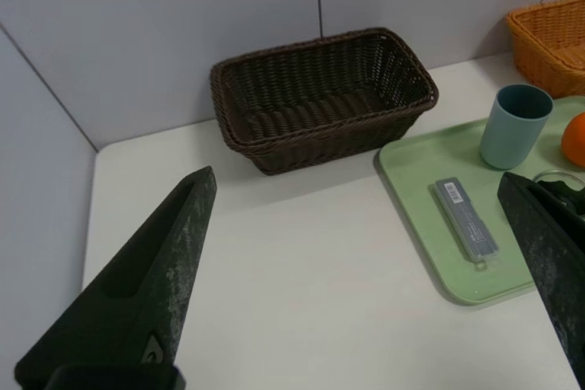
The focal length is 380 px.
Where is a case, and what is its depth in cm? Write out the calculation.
Pixel: (466, 219)
Edges: (445, 179), (485, 258)
Span in pixels = sqrt((485 - 445)^2 + (258 - 179)^2) = 89 px
True span ≈ 12.0 cm
Distance = focal length * true span / span in pixels = 380 * 12.0 / 89 = 51.2 cm
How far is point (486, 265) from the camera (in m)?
0.46
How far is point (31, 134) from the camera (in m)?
0.47
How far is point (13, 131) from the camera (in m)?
0.44
